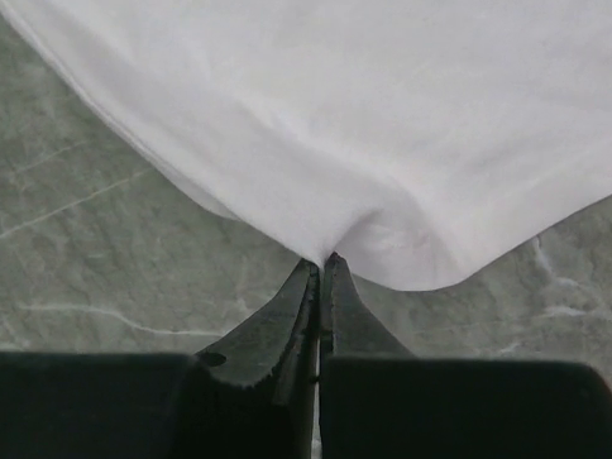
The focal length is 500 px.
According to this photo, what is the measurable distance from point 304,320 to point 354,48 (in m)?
0.150

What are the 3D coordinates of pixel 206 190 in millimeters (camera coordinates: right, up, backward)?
(-43, 17, -218)

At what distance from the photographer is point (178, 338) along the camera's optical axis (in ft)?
0.809

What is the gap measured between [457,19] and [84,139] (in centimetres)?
17.2

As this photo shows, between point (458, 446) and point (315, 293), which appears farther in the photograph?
point (315, 293)

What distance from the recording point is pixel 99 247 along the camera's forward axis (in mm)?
235

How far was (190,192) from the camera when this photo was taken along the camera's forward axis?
22.8 centimetres

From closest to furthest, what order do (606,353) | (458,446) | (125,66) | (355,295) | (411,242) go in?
(458,446), (355,295), (125,66), (411,242), (606,353)

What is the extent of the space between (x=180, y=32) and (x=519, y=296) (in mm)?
201

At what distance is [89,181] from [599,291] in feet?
0.828

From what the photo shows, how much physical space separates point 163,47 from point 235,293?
11.5 cm

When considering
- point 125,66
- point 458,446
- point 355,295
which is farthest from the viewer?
point 125,66

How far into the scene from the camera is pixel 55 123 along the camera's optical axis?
0.725ft

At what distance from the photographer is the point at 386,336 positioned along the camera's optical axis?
0.089 meters

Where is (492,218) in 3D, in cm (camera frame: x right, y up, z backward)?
(8.8, 0.5, -22.9)

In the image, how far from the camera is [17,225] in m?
0.232

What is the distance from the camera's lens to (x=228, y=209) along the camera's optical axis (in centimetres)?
22.6

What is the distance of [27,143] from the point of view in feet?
0.732

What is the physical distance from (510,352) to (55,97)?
24.7 cm

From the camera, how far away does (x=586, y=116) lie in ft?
0.719

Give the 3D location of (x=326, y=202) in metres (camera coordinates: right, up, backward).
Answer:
(0.009, 0.012, -0.222)

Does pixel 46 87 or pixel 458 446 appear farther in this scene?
pixel 46 87
